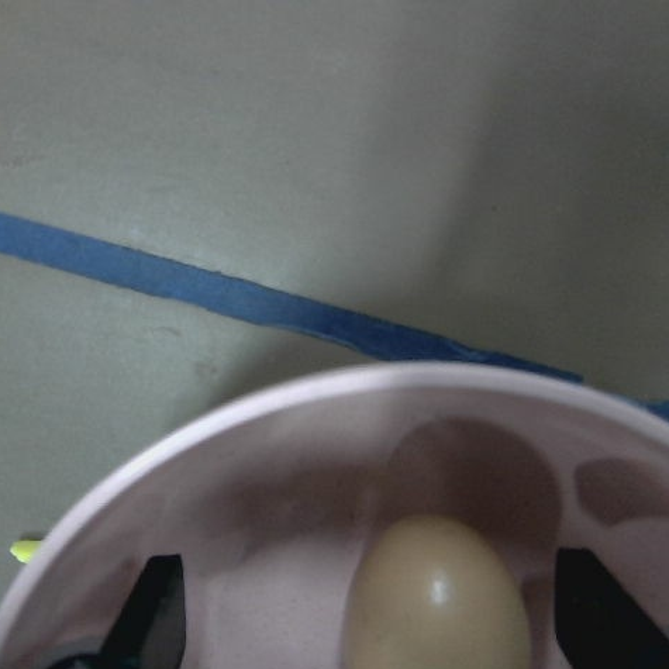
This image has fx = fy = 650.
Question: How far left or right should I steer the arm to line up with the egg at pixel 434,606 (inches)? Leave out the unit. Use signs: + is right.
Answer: 0.5

